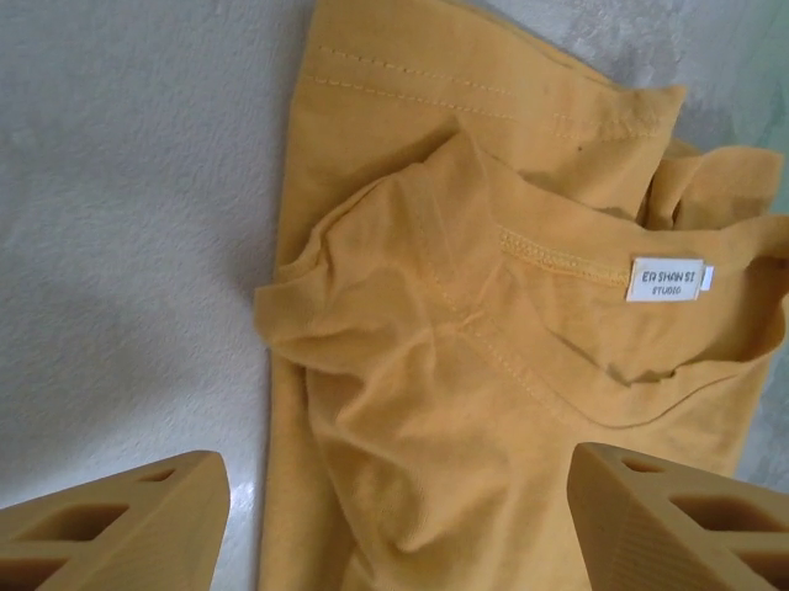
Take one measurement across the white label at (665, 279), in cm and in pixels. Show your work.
Real span ≈ 1.7 cm
Edge pixels: (665, 259), (665, 301)
Span in the image = 301 - 259 = 42 px
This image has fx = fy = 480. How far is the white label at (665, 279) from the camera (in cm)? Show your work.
Depth = focal length * real span / span in the image = 480 * 1.7 / 42 = 19.4 cm
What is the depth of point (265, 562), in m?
0.129
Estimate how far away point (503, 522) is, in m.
0.139
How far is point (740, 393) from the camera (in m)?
0.240
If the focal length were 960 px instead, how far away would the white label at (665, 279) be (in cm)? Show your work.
Depth = focal length * real span / span in the image = 960 * 1.7 / 42 = 38.9 cm
